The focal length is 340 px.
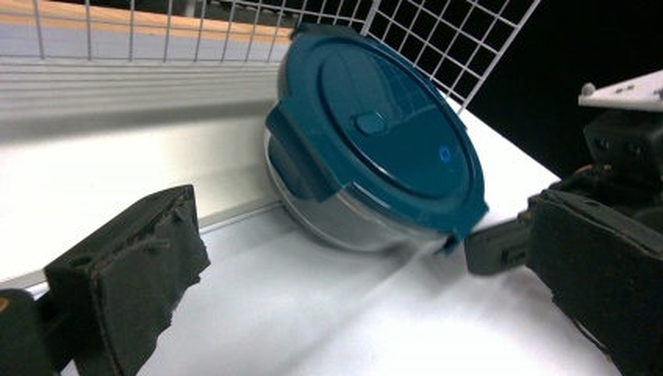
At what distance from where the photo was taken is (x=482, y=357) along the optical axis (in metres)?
0.201

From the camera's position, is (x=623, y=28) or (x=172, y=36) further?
(x=623, y=28)

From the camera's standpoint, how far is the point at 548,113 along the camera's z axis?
0.614 meters

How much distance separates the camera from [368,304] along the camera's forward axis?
0.198m

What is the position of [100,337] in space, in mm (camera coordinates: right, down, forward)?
(-38, 25, 56)

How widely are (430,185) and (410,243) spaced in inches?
2.91

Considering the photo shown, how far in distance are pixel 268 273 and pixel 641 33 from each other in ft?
2.194

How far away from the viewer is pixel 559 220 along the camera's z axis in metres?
0.079

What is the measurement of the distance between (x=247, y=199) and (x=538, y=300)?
0.233m

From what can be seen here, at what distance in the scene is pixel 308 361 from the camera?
0.529 ft

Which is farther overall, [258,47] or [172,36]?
[258,47]

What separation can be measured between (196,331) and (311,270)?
0.071 meters

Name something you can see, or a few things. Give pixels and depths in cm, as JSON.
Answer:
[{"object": "container lid", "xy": [383, 133], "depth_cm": 19.5}]

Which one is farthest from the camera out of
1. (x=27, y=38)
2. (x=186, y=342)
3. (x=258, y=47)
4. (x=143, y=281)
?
(x=258, y=47)

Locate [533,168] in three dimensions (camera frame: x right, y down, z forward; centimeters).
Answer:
(27.8, -2.7, 46.4)

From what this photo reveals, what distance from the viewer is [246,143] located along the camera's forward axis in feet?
0.780

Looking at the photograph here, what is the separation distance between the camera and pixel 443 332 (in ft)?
0.670

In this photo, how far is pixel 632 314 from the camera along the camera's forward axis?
0.211 feet
